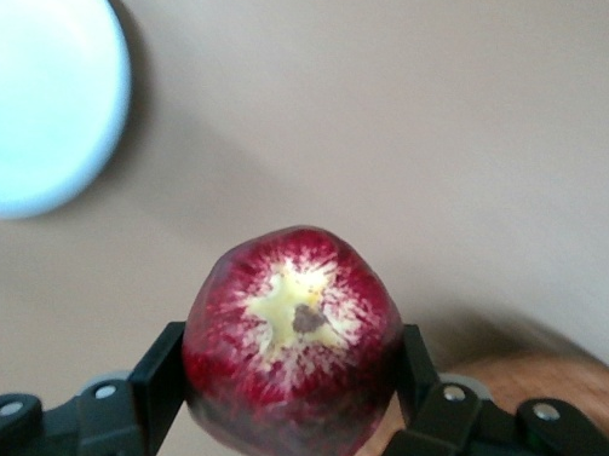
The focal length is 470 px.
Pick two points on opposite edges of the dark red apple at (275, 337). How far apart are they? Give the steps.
Actual size ~ 6.1 cm
Endpoints: (196, 298), (391, 395)
Apparent size = sqrt((391 - 196)**2 + (395 - 298)**2) = 218 px
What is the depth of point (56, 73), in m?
0.345
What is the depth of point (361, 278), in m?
0.129
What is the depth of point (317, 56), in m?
0.336
